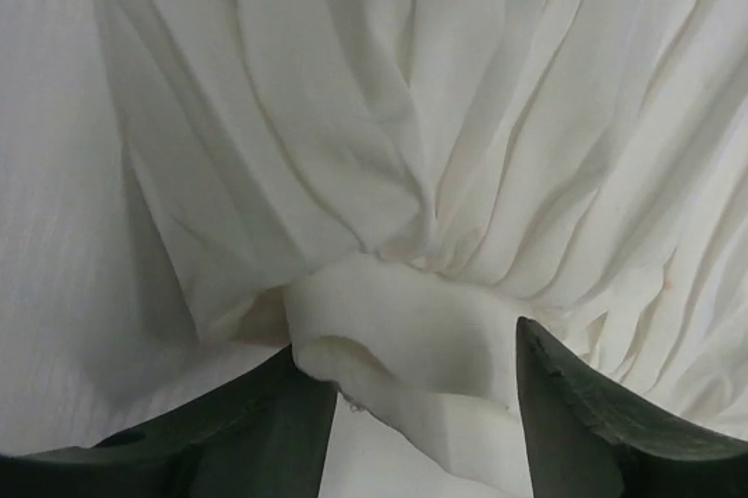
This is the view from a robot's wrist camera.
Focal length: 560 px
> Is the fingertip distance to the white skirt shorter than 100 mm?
Yes.
